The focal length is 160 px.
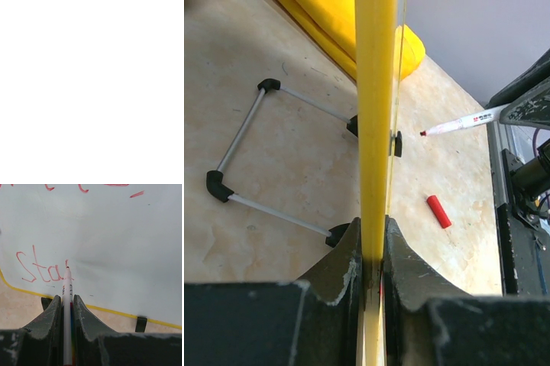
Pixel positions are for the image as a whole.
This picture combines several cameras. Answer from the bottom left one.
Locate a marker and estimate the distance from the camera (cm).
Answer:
(67, 284), 16.0 cm

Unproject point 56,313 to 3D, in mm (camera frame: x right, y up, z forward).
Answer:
(-21, -24, 98)

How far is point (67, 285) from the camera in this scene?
159 mm

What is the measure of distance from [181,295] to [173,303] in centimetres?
1.6

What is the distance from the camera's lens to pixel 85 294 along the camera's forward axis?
25.4cm

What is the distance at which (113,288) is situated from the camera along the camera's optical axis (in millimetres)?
230

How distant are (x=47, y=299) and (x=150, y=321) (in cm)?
16.5

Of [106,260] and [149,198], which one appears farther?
[106,260]

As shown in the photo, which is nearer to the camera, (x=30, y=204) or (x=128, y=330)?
(x=30, y=204)

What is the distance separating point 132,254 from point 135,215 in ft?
0.14

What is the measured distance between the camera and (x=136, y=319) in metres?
0.27

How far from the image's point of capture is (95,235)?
0.19 metres

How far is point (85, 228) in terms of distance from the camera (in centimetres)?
18.7

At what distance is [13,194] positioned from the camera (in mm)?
185

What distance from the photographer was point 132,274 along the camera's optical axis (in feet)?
0.68

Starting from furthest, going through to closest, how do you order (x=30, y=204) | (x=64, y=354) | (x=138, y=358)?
(x=30, y=204)
(x=64, y=354)
(x=138, y=358)

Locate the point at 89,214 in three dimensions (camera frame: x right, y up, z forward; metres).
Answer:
(-0.003, 0.064, 0.177)

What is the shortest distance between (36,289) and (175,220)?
223 mm
